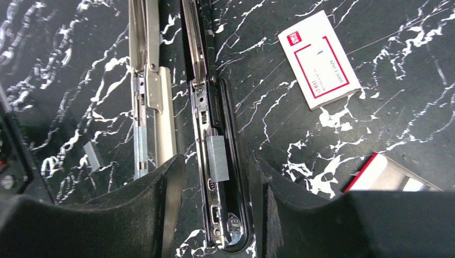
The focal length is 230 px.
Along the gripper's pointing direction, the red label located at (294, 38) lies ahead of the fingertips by 9 centimeters.
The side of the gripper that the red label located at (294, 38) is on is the right.
